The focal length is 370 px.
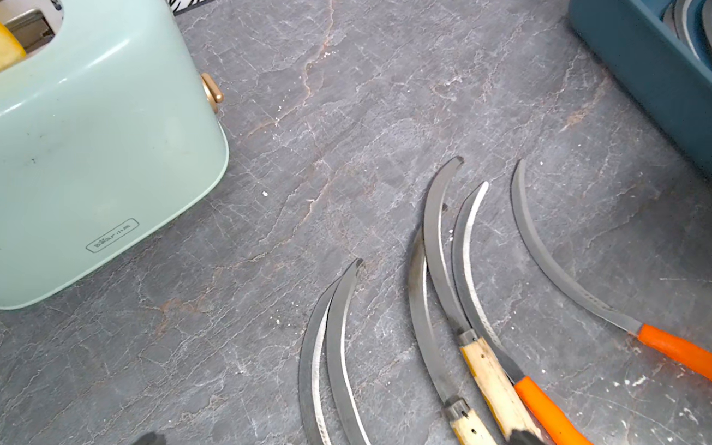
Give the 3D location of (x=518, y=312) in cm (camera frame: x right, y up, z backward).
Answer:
(13.6, -7.2, -31.6)

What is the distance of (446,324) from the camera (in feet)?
1.005

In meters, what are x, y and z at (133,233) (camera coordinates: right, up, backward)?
(-0.178, -0.009, -0.282)

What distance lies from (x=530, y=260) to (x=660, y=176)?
165 mm

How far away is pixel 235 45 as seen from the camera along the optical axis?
0.399 m

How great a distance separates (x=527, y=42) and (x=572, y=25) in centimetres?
5.3

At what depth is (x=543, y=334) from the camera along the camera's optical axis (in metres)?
0.311

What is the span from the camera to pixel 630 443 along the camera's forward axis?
28.5cm

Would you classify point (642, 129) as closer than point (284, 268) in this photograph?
No

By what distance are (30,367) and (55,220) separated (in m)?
0.132

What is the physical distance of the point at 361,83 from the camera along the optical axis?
1.287ft

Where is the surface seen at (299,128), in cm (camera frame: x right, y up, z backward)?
(-5.7, 8.7, -36.7)

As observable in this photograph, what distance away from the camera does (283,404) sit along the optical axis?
0.902 ft

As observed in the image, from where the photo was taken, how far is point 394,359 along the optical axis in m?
0.294

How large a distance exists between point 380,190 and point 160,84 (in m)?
0.198

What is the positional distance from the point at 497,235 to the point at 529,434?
26.7cm

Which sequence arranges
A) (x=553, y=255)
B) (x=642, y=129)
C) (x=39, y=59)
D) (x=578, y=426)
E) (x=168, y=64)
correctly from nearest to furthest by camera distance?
(x=39, y=59)
(x=168, y=64)
(x=578, y=426)
(x=553, y=255)
(x=642, y=129)

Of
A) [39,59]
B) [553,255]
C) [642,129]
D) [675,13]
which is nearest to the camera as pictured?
[39,59]

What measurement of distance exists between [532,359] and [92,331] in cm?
35.7

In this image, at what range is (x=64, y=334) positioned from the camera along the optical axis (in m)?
0.279

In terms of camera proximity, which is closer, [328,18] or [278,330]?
[278,330]

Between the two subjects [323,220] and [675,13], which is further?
[675,13]

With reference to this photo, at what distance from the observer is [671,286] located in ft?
1.101
